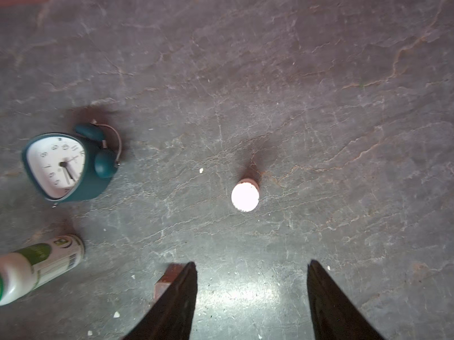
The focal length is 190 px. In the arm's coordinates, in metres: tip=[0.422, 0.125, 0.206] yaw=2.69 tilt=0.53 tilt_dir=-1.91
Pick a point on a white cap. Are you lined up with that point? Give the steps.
White cap: at (244, 196)
Spot straight below the gripper: (256, 209)
Offset right in the image ≈ -0.011 m
Offset up in the image ≈ 0.025 m
Image right, in the arm's axes = (cos(yaw), sin(yaw)) = (cos(2.69), sin(2.69)) = (-0.900, 0.436)
Image up, in the arm's axes = (-sin(yaw), cos(yaw)) = (-0.436, -0.900)
Move = offset right × image right + offset up × image up = -0.011 × (-0.900, 0.436) + 0.025 × (-0.436, -0.900) = (-0.001, -0.027) m
Goal = tip + move = (0.422, 0.125) + (-0.001, -0.027) = (0.421, 0.098) m
Length of the move = √((-0.001)² + (-0.027)²) = 0.027 m
Lined up (within 0.02 m)? 0.027 ≥ 0.02, so no
